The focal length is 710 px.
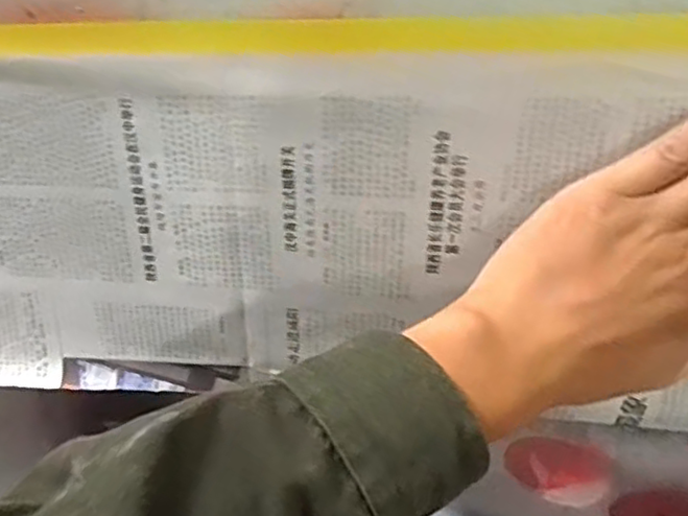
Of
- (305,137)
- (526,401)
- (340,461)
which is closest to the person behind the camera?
(340,461)

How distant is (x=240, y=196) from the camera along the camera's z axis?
0.339m

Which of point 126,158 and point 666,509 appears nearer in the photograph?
point 126,158

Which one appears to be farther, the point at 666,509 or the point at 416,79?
the point at 666,509

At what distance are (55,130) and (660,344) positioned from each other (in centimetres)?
28.2

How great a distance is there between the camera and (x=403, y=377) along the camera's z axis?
0.270m

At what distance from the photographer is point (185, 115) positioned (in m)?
0.319

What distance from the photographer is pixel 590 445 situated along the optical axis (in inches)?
15.58

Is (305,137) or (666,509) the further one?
(666,509)

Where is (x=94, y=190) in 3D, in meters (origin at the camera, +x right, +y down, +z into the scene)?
(-0.128, -0.034, 0.345)

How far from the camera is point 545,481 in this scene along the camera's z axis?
1.350 ft

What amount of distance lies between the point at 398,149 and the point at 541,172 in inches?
2.45

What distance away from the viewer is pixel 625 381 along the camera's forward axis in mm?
309

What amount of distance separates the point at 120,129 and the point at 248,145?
0.063 metres

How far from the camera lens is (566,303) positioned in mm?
294

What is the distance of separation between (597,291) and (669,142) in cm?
6.3

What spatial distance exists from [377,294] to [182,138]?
0.124 m

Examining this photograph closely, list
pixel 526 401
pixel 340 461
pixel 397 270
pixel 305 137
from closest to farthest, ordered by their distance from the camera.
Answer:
1. pixel 340 461
2. pixel 526 401
3. pixel 305 137
4. pixel 397 270

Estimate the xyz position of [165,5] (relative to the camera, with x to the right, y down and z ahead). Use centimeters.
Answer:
(-7.7, -10.8, 29.2)

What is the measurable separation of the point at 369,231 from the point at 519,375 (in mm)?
98

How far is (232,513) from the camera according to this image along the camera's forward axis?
24.4 centimetres

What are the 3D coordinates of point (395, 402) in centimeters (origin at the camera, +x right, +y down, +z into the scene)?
(1.7, 5.3, 26.5)

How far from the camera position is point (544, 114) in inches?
12.07
